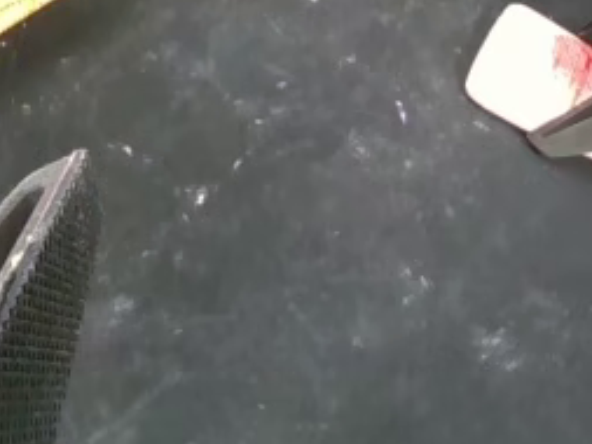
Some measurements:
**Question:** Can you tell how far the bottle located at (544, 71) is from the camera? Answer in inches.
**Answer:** 14.0 in

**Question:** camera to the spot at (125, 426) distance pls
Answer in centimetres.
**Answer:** 28.2 cm

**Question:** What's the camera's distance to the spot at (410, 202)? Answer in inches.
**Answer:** 13.3 in

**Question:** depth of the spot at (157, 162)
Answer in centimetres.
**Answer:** 32.1 cm

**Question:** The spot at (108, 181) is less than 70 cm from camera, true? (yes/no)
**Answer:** yes

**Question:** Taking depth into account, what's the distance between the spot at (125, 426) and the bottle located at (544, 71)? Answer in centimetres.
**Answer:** 24.4 cm

